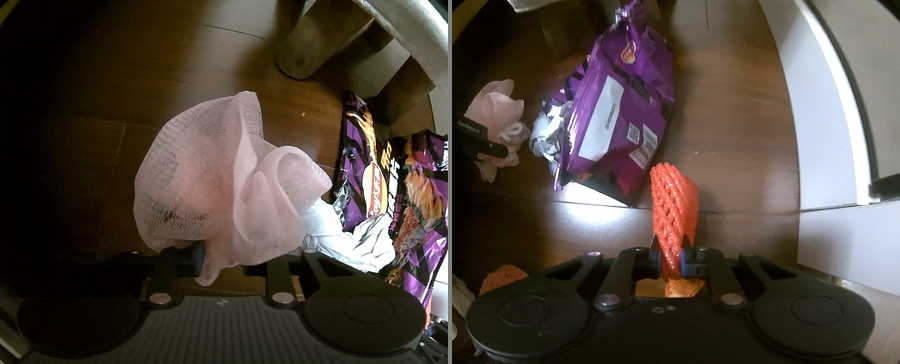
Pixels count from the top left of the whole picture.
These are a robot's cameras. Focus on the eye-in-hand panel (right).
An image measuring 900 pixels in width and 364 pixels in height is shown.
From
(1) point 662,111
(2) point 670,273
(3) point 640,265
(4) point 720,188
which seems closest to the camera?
(3) point 640,265

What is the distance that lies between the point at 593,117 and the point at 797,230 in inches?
9.52

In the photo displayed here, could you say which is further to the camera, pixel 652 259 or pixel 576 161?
pixel 576 161

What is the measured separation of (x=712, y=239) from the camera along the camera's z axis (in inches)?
8.57

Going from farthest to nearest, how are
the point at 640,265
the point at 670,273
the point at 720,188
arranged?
the point at 720,188 > the point at 670,273 > the point at 640,265

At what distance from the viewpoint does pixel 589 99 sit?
4.94 inches

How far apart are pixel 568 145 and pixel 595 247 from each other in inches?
5.45

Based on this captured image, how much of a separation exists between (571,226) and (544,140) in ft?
0.35

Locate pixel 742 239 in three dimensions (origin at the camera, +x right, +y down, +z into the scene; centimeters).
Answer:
(7.5, 5.2, 21.7)

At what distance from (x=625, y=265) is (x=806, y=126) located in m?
0.24

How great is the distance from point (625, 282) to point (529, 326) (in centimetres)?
3.8

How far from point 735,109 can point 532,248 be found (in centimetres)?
31.8

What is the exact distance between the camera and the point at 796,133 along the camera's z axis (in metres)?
0.22

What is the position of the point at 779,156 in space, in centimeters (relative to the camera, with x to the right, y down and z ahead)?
(12.5, -4.3, 22.4)

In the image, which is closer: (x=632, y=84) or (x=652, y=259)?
(x=652, y=259)

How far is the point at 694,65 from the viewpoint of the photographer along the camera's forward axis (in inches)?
9.38

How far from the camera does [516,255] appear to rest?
0.739ft

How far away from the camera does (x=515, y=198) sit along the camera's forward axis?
0.764 ft

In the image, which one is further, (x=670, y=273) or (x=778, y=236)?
(x=778, y=236)

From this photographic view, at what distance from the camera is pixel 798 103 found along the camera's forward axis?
0.21m

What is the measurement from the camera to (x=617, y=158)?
0.512 feet

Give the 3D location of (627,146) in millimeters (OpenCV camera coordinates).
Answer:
(-37, -37, 160)

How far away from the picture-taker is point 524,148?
239 millimetres
